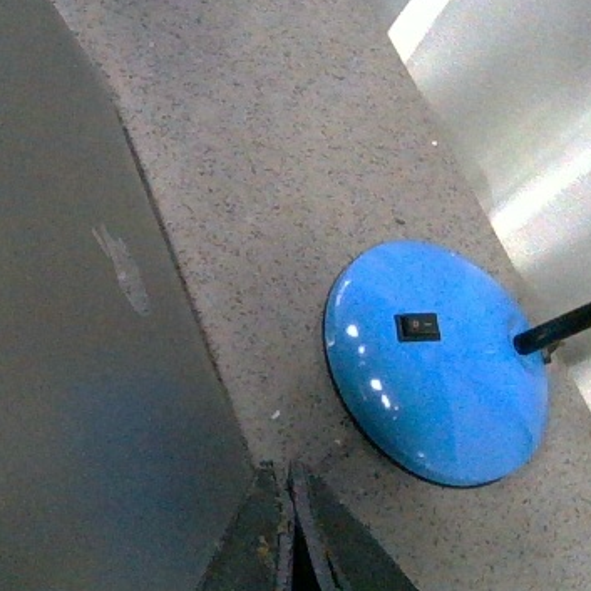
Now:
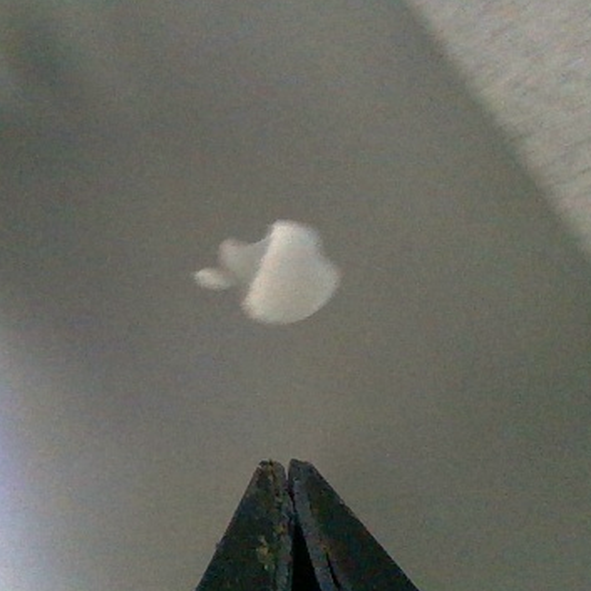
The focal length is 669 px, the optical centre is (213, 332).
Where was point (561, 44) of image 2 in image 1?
[256, 208]
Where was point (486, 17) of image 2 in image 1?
[202, 179]
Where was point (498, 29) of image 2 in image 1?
[209, 190]
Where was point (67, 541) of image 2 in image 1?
out of view
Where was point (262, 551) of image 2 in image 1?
on the gripper
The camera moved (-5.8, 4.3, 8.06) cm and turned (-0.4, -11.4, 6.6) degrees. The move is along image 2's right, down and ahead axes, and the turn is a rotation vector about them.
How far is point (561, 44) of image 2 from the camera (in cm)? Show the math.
Same point in image 1: (256, 208)
Lens distortion: small
Without the rotation = (256, 208) rotated by (0.4, 11.4, -6.6) degrees = (377, 187)
Parallax in x = 377 - 561 = -184 px
Pixels from centre = 377 - 213 = 164 px
Depth = (focal length · move right - pixels from centre · move ahead) / parallax = (669 · (-5.8) - 164 · 8.06) / (-184) = (-3880.2 - 1321.84) / (-184) = -5202.04 / (-184) = 28.3 cm
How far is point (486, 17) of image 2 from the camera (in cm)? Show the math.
Same point in image 1: (202, 179)
Lens distortion: small
Without the rotation = (202, 179) rotated by (0.4, 11.4, -6.6) degrees = (318, 166)
Parallax in x = 318 - 486 = -168 px
Pixels from centre = 318 - 213 = 105 px
Depth = (focal length · move right - pixels from centre · move ahead) / parallax = (669 · (-5.8) - 105 · 8.06) / (-168) = (-3880.2 - 846.3) / (-168) = -4726.5 / (-168) = 28.1 cm
